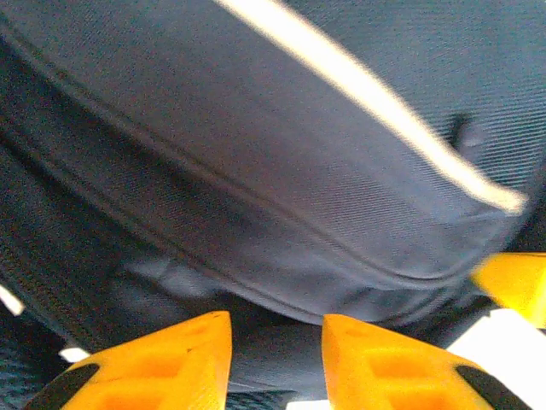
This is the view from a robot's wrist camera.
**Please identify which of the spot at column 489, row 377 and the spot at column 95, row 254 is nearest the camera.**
the spot at column 489, row 377

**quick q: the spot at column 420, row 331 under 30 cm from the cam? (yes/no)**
yes

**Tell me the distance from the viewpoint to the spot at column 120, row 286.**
14 cm

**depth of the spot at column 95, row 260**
14 cm

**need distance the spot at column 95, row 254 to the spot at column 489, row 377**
14 cm

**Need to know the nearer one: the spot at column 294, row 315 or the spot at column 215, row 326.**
the spot at column 215, row 326

